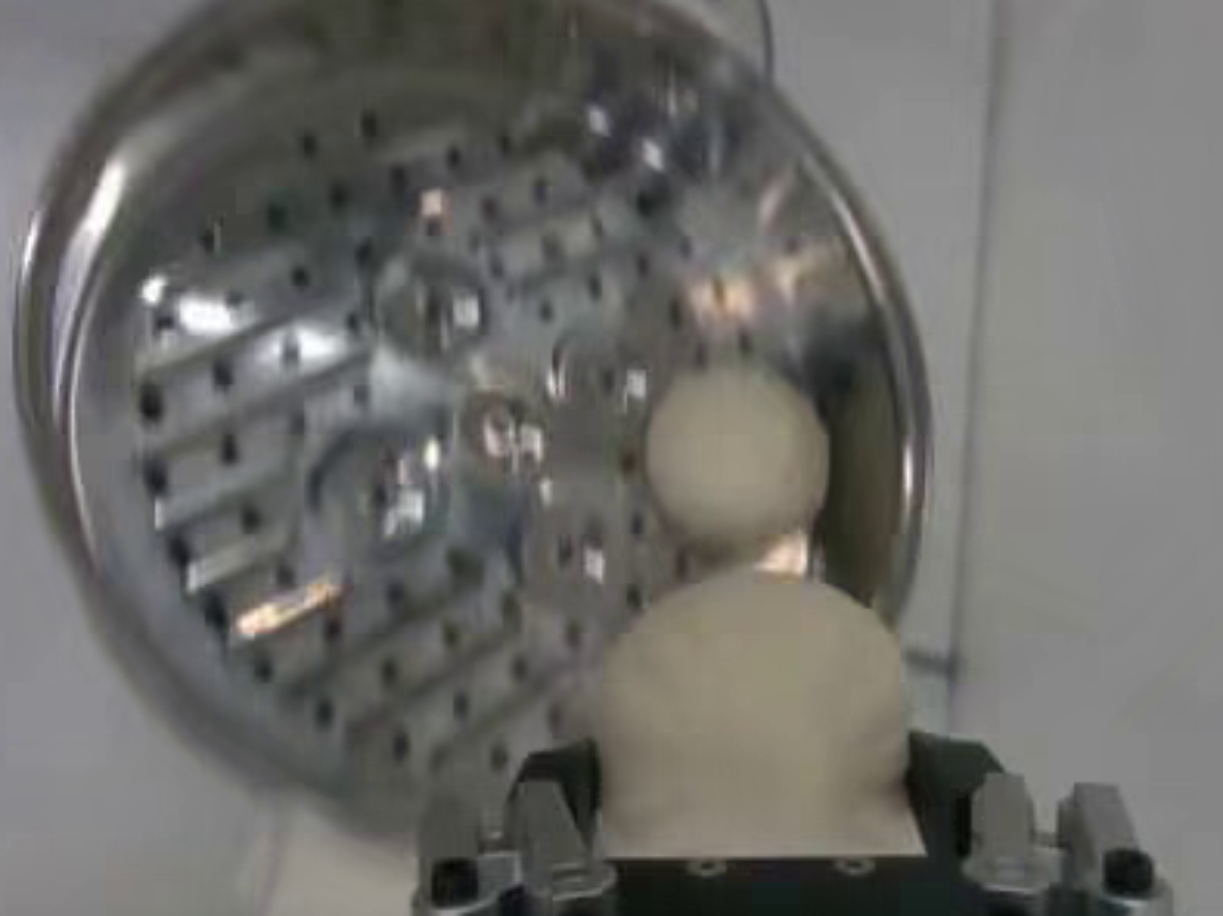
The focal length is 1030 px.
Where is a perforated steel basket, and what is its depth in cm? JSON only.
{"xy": [442, 200], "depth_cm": 39.6}
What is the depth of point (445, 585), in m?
0.373
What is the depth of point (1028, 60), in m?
0.739
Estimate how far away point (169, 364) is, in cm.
34.1
